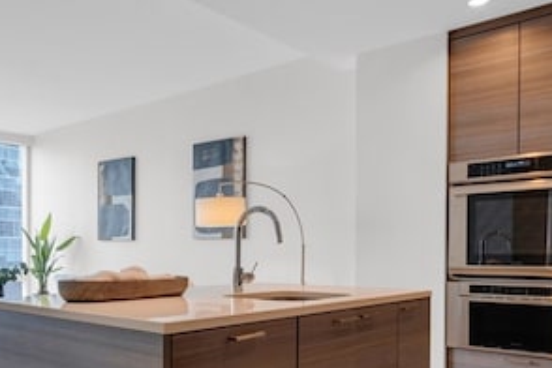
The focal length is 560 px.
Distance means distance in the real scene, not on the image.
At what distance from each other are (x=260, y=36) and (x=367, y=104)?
875mm

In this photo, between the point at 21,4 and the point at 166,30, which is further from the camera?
the point at 166,30

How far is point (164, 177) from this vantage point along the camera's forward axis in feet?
18.0

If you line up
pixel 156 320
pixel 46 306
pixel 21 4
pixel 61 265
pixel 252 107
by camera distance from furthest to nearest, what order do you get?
1. pixel 61 265
2. pixel 252 107
3. pixel 21 4
4. pixel 46 306
5. pixel 156 320

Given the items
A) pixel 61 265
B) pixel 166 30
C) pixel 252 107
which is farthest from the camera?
pixel 61 265

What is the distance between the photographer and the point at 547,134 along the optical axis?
347 cm

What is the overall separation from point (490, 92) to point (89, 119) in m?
4.23

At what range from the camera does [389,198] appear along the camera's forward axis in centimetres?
388

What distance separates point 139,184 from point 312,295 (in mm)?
3544

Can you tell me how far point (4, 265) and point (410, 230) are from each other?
16.9 feet

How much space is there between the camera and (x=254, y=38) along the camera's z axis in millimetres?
4186

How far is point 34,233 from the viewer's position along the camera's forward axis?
22.2 ft

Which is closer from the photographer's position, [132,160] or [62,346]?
[62,346]

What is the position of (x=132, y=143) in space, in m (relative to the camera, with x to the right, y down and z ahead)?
(-1.51, -0.43, 5.80)

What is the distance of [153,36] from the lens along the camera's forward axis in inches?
156

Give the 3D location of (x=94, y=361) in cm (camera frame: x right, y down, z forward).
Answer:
(-48, 47, 138)

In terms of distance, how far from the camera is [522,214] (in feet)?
11.4

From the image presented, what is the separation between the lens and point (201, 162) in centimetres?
521

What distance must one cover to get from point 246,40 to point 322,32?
709 millimetres

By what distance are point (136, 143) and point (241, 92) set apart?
1.36 meters

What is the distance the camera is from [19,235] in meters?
6.76

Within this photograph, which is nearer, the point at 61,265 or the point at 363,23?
the point at 363,23

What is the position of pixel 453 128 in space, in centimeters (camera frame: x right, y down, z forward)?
(100, -30, 372)
